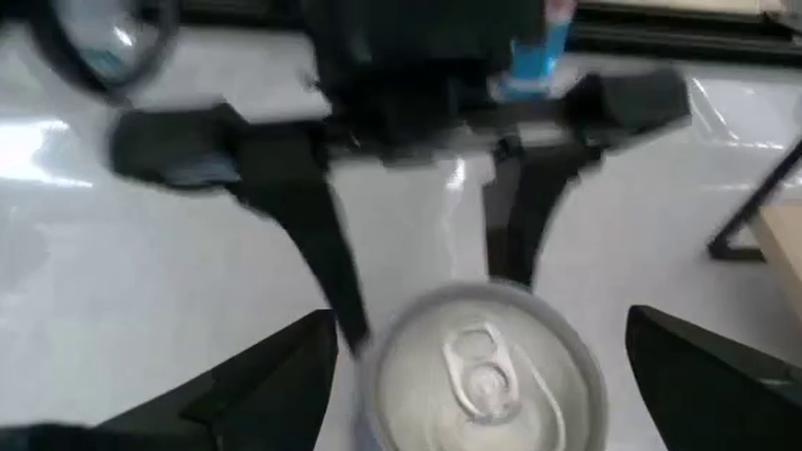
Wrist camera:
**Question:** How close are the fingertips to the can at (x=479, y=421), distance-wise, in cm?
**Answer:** 2.7

